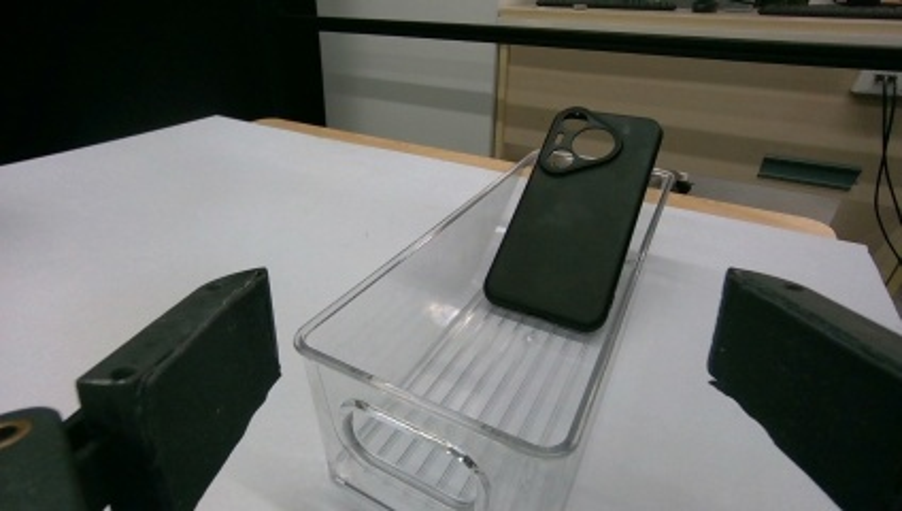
To fit around the case, the fingers should spread 0.076 m.
Looking through the camera, the bin is about 0.251 m away.
